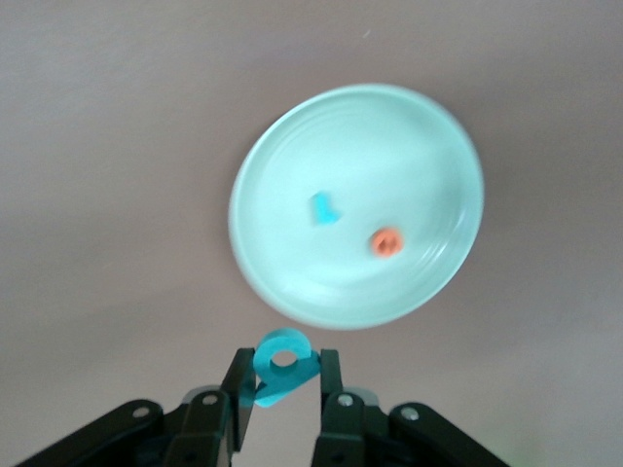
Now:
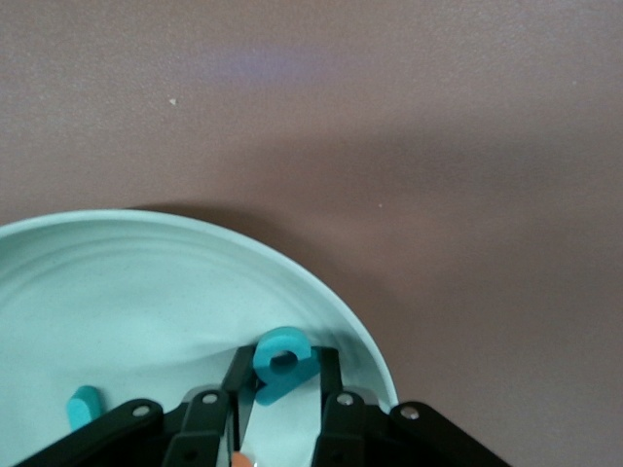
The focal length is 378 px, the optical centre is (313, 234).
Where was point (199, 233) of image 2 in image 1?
[388, 97]
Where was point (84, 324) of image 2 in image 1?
[323, 155]
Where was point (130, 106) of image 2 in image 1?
[347, 37]
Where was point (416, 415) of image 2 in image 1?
on the gripper
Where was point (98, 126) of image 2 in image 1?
[331, 50]
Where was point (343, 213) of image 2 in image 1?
[448, 85]
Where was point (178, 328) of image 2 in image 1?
[368, 154]
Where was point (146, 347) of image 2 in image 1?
[352, 166]
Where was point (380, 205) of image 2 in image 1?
[466, 79]
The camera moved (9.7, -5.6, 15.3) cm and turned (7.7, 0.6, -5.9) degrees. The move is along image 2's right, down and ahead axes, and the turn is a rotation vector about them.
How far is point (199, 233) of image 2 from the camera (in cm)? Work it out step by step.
Match in image 1: (388, 97)
Lens distortion: small
Without the rotation = (388, 97) rotated by (-7.7, -0.6, 5.9) degrees = (392, 160)
Parallax in x = 392 - 199 = 193 px
Pixels from centre = 392 - 313 = 79 px
Depth = (focal length * move right - pixels from centre * move ahead) / parallax = (378 * 9.7 - 79 * 15.3) / 193 = (3666.6 - 1208.7) / 193 = 2457.9 / 193 = 12.7 cm
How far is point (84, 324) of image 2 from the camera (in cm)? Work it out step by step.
Match in image 1: (323, 155)
Lens distortion: small
Without the rotation = (323, 155) rotated by (-7.7, -0.6, 5.9) degrees = (324, 208)
Parallax in x = 324 - 84 = 240 px
Pixels from centre = 324 - 313 = 11 px
Depth = (focal length * move right - pixels from centre * move ahead) / parallax = (378 * 9.7 - 11 * 15.3) / 240 = (3666.6 - 168.3) / 240 = 3498.3 / 240 = 14.6 cm
